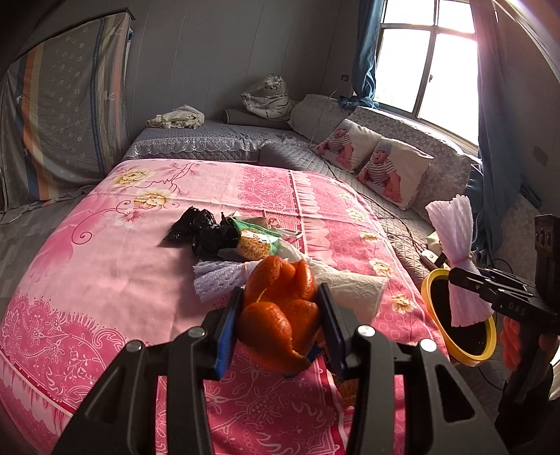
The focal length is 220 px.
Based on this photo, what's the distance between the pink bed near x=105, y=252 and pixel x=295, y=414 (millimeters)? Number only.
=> 340
